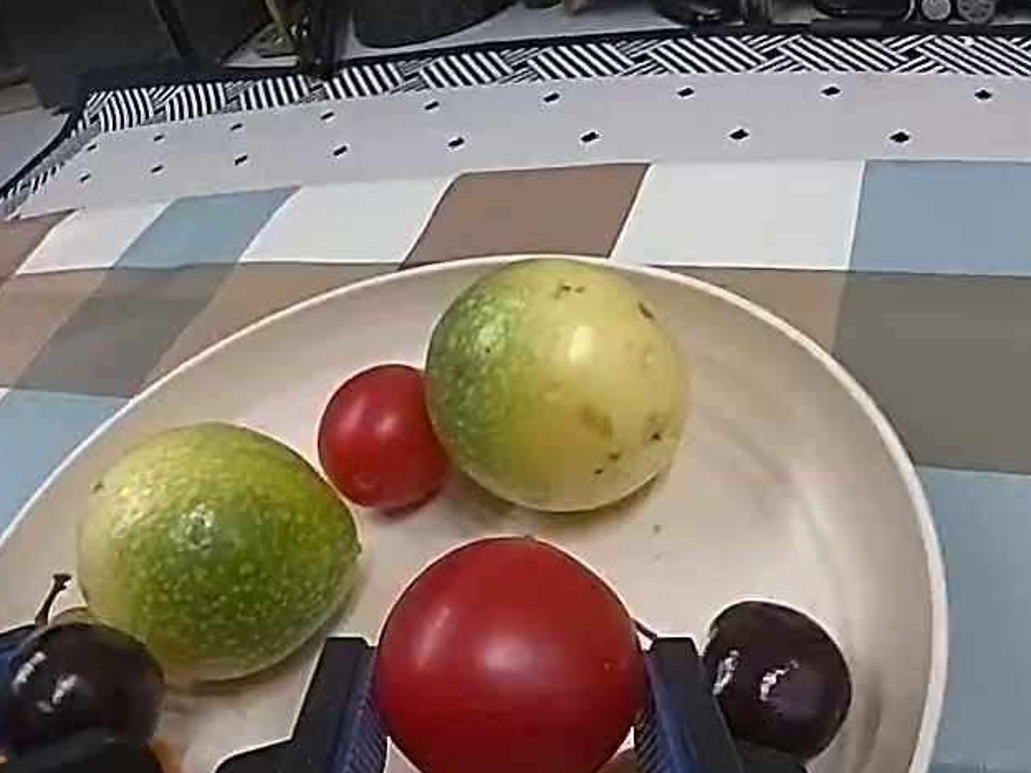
<question>Not the pixel distance, the real one: how far is the plate near (793,494) from the red tomato near (508,657)?</question>
<answer>It comes to 11.4 centimeters.</answer>
<question>gripper aperture needed for the red tomato near (508,657)?</question>
<answer>I'd say 3.2 centimeters.</answer>
<question>Camera-wise, the red tomato near (508,657) or the plate near (793,494), which is closer?</question>
<answer>The red tomato is in front.</answer>
